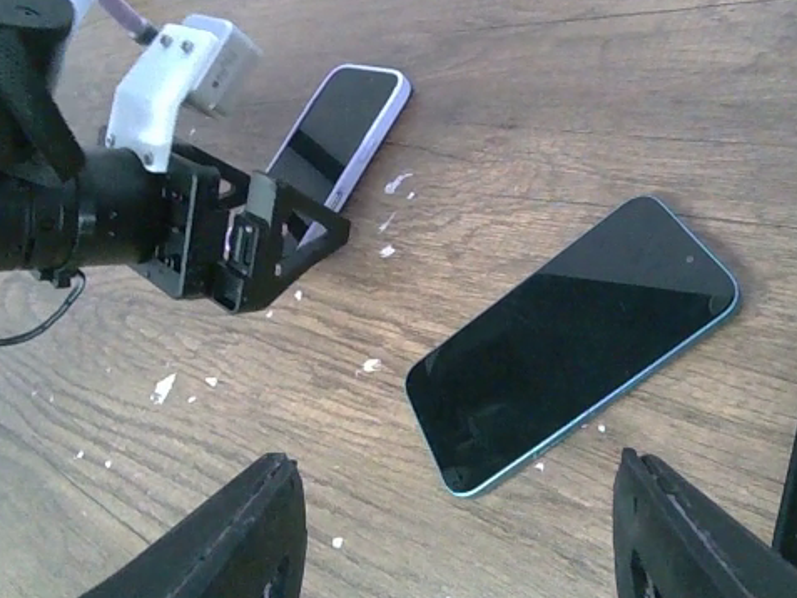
The distance between the camera and the phone located at (637, 291) comes out to 275 mm.
Measured end to end, the phone located at (637, 291) is approximately 146 mm.
